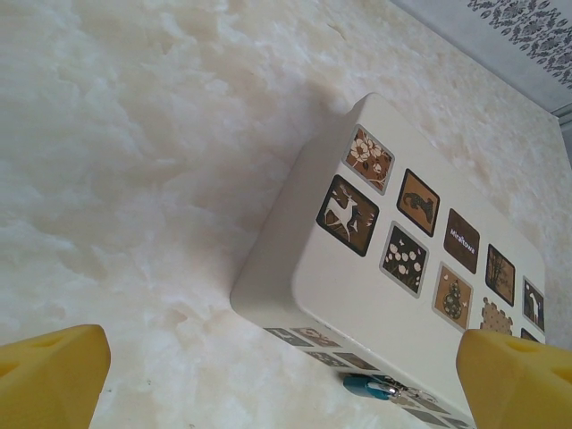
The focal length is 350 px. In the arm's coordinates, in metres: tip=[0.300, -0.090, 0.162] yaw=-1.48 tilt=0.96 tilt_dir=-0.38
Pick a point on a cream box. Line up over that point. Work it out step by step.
Cream box: at (357, 269)
Where the gripper would land: (147, 347)
Error right in the image ≈ 0.092 m
Error up in the image ≈ 0.043 m
Image right, in the arm's axes = (cos(yaw), sin(yaw)) = (cos(-1.48), sin(-1.48)) = (0.091, -0.996)
Image up, in the arm's axes = (-sin(yaw), cos(yaw)) = (0.996, 0.091)
Move = error right · image right + error up · image up = 0.092 · (0.091, -0.996) + 0.043 · (0.996, 0.091) = (0.051, -0.088) m
Goal = tip + move = (0.300, -0.090) + (0.051, -0.088) = (0.351, -0.178) m
Length of the move = √(0.051² + (-0.088)²) = 0.102 m
Lined up to begin with (within 0.02 m)? 0.102 ≥ 0.02, so no
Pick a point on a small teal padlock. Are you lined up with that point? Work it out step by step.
Small teal padlock: at (371, 387)
Where the gripper would land: (147, 347)
Error right in the image ≈ 0.144 m
Error up in the image ≈ -0.025 m
Image right, in the arm's axes = (cos(yaw), sin(yaw)) = (cos(-1.48), sin(-1.48)) = (0.091, -0.996)
Image up, in the arm's axes = (-sin(yaw), cos(yaw)) = (0.996, 0.091)
Move = error right · image right + error up · image up = 0.144 · (0.091, -0.996) + (-0.025) · (0.996, 0.091) = (-0.012, -0.146) m
Goal = tip + move = (0.300, -0.090) + (-0.012, -0.146) = (0.288, -0.236) m
Length of the move = √((-0.012)² + (-0.146)²) = 0.146 m
Lined up (within 0.02 m)? 0.146 ≥ 0.02, so no
